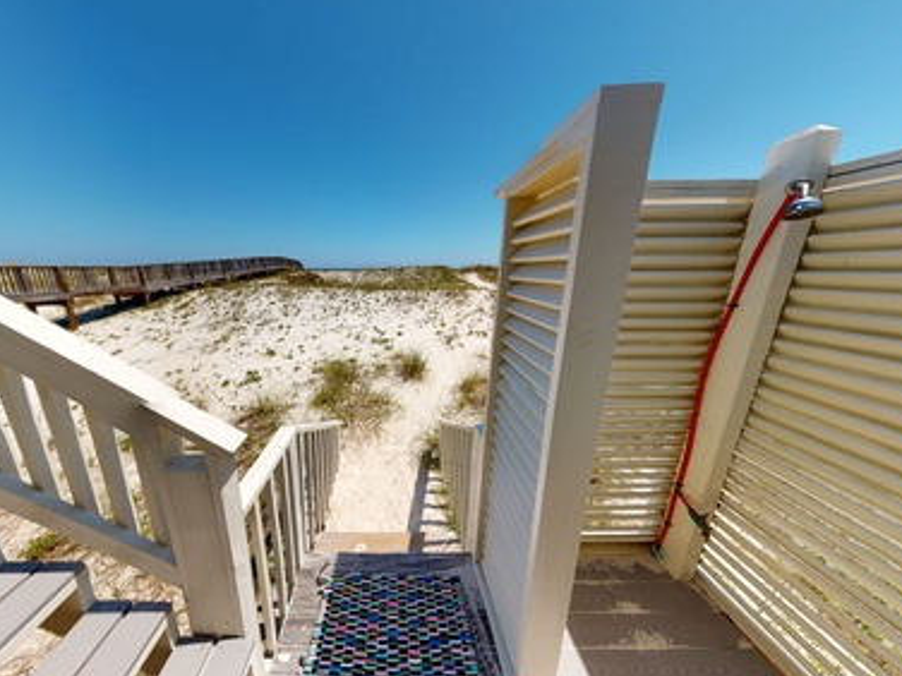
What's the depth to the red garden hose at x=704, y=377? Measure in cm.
215.9 cm, roughly.
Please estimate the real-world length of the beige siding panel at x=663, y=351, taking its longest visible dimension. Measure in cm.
Roughly 176.3 cm.
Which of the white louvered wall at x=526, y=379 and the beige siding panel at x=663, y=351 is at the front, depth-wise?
The white louvered wall.
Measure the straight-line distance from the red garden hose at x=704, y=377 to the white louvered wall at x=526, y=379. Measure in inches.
Close to 43.2 in.
